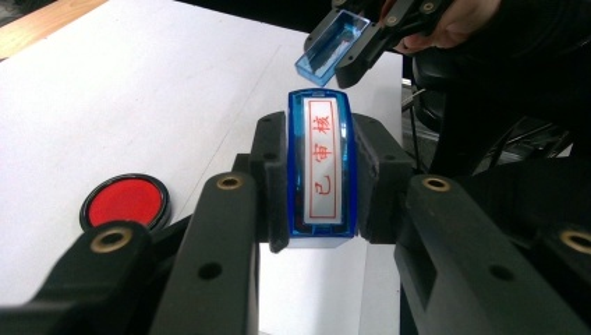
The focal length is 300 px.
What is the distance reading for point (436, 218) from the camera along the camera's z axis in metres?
0.066

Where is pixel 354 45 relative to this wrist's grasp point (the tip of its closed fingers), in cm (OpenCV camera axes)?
(3.2, -7.1, 8.0)

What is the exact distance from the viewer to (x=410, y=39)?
0.730ft

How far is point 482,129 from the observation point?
1.298 ft

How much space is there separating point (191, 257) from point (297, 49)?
0.471 meters

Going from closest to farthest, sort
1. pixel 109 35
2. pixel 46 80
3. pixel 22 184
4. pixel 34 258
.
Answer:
1. pixel 34 258
2. pixel 22 184
3. pixel 46 80
4. pixel 109 35

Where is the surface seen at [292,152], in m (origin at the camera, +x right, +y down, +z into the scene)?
(-0.001, -0.005, 0.101)

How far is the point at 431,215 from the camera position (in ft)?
0.222

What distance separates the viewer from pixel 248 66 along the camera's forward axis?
1.416 ft

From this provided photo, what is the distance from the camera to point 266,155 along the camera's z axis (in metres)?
0.088

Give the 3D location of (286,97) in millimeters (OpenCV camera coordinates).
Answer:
(-12, -93, 398)

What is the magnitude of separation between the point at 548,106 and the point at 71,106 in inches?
20.57

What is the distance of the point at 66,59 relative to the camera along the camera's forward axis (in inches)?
15.30

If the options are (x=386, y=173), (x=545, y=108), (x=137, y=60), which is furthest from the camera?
(x=137, y=60)

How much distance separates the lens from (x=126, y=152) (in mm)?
304

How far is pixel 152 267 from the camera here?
0.213ft

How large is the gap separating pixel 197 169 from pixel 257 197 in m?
0.243

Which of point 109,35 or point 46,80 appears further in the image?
point 109,35

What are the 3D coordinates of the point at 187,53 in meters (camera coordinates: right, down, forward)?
(-0.155, -0.163, 0.432)

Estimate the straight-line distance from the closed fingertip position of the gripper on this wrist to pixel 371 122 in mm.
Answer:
25

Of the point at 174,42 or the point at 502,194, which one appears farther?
the point at 174,42

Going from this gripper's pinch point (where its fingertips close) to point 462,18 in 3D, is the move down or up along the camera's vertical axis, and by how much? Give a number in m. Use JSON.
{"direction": "up", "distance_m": 0.105}

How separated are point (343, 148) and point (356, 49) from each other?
0.358 ft

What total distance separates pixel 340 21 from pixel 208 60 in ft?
0.918

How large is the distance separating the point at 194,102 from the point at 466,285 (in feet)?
1.193

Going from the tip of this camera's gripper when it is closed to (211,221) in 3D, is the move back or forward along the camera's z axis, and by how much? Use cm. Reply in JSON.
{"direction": "back", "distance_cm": 4.2}

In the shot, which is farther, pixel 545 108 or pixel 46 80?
pixel 46 80
